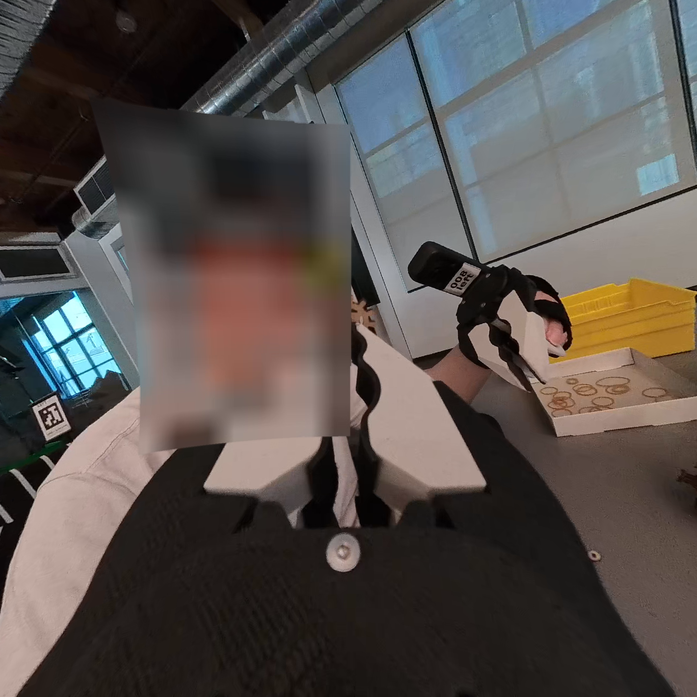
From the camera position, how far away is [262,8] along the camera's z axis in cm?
222.9

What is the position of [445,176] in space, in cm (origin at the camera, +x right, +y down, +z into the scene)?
(89.1, -157.2, 267.4)

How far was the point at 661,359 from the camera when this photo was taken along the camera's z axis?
513 mm

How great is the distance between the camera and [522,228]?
8.538 ft

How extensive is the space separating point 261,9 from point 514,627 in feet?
11.44

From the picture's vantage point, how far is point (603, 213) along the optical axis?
2389mm

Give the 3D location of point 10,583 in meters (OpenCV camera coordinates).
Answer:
(-0.274, 0.191, 0.238)

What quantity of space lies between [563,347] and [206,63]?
3.71 m

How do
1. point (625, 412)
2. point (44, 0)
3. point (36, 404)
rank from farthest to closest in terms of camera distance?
point (36, 404)
point (44, 0)
point (625, 412)

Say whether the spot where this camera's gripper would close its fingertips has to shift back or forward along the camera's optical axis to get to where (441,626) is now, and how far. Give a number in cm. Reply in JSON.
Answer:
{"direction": "back", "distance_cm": 11.1}

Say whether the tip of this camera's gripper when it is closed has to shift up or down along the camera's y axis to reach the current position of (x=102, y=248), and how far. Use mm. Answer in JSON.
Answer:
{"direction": "up", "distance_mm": 1334}

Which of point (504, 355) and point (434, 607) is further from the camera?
point (504, 355)

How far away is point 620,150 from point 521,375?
3194 mm

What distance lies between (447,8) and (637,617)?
11.895 ft

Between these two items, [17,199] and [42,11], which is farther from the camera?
[17,199]

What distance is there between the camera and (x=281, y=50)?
2.09 meters

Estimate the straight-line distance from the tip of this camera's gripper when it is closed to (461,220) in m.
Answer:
3.03

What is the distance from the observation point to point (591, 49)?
2.14 meters

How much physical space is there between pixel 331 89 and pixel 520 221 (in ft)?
6.87

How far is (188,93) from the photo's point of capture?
275.4 cm

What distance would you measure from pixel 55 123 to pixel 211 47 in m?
1.59

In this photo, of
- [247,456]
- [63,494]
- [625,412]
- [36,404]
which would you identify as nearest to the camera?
[247,456]

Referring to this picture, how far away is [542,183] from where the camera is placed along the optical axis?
246.6 centimetres

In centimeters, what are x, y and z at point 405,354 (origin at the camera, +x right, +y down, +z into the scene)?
(62.1, 6.5, 319.7)

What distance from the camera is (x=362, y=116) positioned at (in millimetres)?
2747

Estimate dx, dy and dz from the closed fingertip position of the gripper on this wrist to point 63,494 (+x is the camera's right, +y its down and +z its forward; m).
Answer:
(-0.247, 0.141, 0.102)

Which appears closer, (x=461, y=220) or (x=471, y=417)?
(x=471, y=417)
